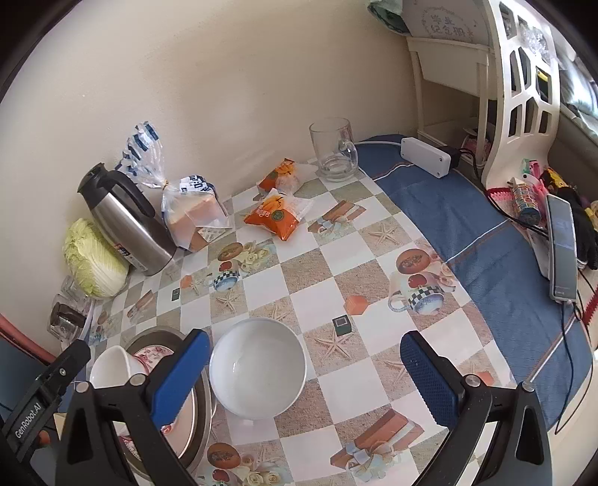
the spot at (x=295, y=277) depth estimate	0.330 m
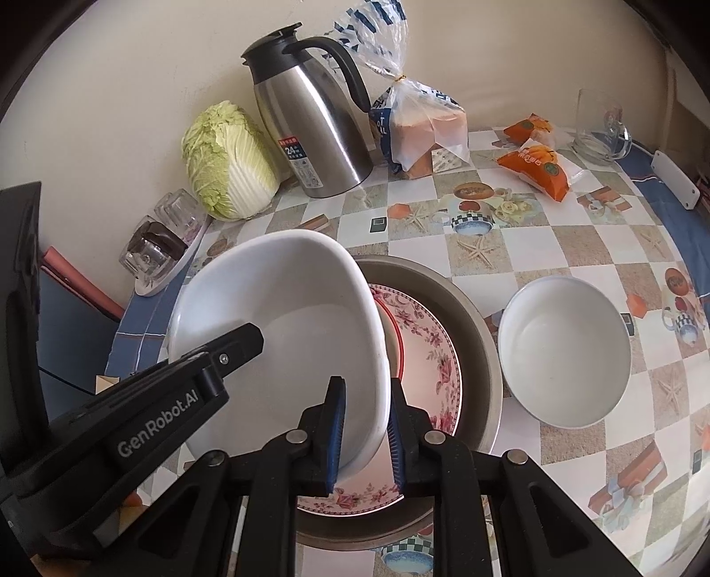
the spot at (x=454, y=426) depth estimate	0.143 m
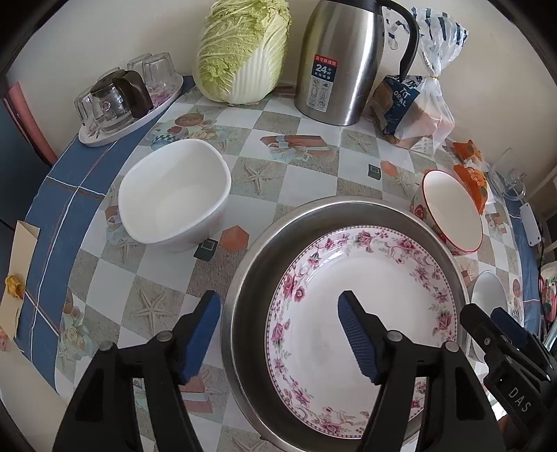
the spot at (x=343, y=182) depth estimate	0.255 m
